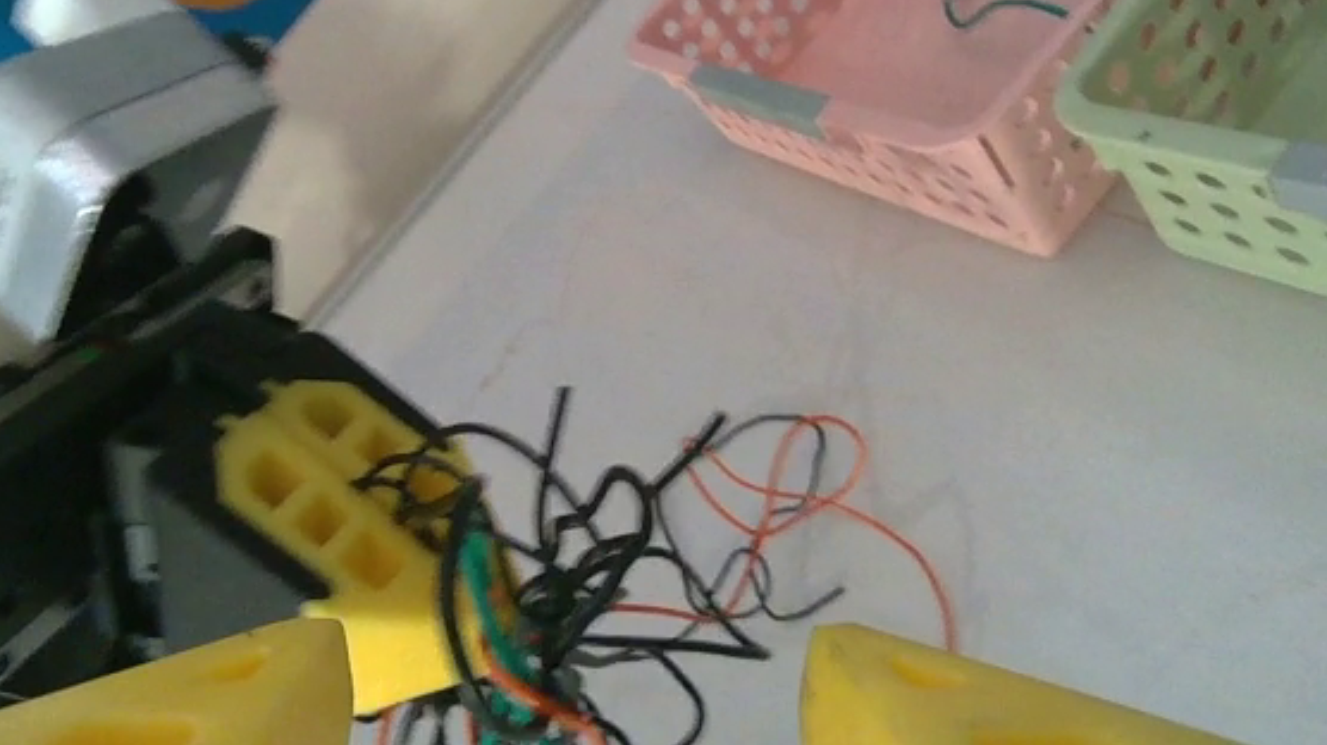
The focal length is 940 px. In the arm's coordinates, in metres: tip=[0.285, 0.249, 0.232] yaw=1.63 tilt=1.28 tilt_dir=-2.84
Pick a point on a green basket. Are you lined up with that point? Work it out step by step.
Green basket: at (1196, 91)
Spot straight below the gripper: below the picture
Error right in the picture ≈ 0.107 m
Error up in the picture ≈ 0.211 m
Picture right, in the arm's axes = (cos(yaw), sin(yaw)) = (cos(1.63), sin(1.63)) = (-0.059, 0.998)
Picture up, in the arm's axes = (-sin(yaw), cos(yaw)) = (-0.998, -0.059)
Move = error right × picture right + error up × picture up = 0.107 × (-0.059, 0.998) + 0.211 × (-0.998, -0.059) = (-0.217, 0.094) m
New position = tip + move = (0.285, 0.249) + (-0.217, 0.094) = (0.068, 0.343) m
Distance to move = √((-0.217)² + 0.094²) = 0.236 m
Lined up (within 0.02 m)? 0.236 ≥ 0.02, so no
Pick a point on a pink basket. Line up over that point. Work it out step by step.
Pink basket: at (803, 29)
Spot straight below the gripper: below the picture
Error right in the picture ≈ -0.008 m
Error up in the picture ≈ 0.393 m
Picture right, in the arm's axes = (cos(yaw), sin(yaw)) = (cos(1.63), sin(1.63)) = (-0.059, 0.998)
Picture up, in the arm's axes = (-sin(yaw), cos(yaw)) = (-0.998, -0.059)
Move = error right × picture right + error up × picture up = -0.008 × (-0.059, 0.998) + 0.393 × (-0.998, -0.059) = (-0.392, -0.031) m
New position = tip + move = (0.285, 0.249) + (-0.392, -0.031) = (-0.107, 0.218) m
Distance to move = √((-0.392)² + (-0.031)²) = 0.393 m
Lined up before moving (within 0.02 m)? 0.393 ≥ 0.02, so no
